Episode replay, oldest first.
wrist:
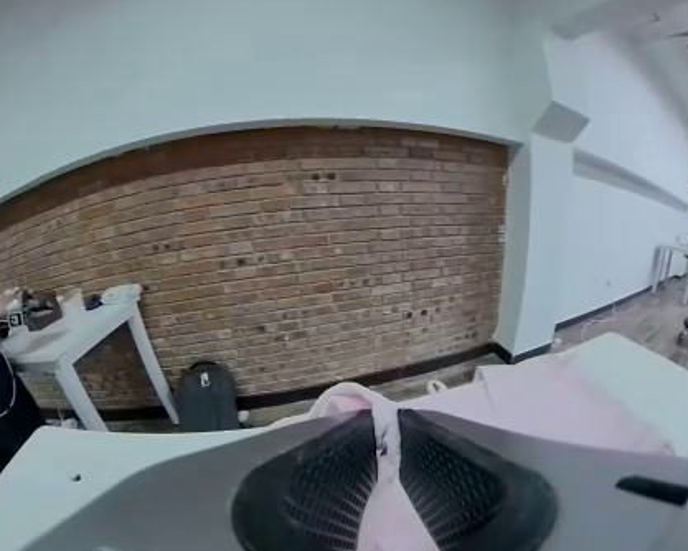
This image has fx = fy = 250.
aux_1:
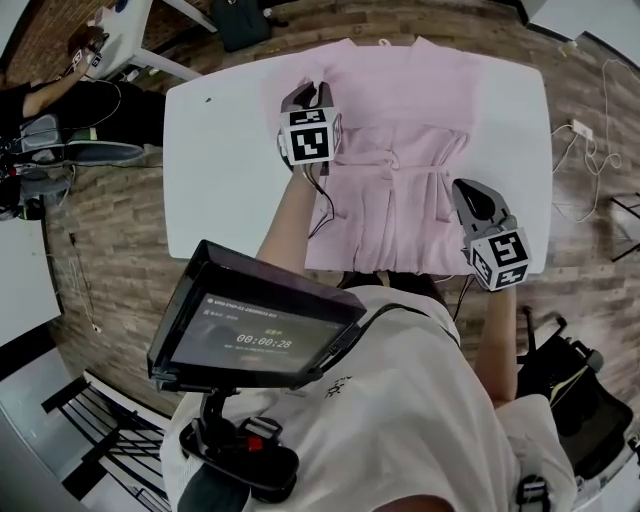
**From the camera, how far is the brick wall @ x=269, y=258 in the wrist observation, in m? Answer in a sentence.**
The z-distance from the camera to the brick wall @ x=269, y=258 in the wrist observation is 1.179 meters.

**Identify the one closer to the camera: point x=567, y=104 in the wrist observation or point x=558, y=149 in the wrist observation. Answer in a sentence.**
When point x=567, y=104 in the wrist observation and point x=558, y=149 in the wrist observation are compared by distance to the camera, the closer is point x=567, y=104 in the wrist observation.

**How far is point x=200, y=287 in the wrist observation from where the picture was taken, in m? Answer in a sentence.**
The camera sees point x=200, y=287 in the wrist observation at a depth of 1.148 meters.

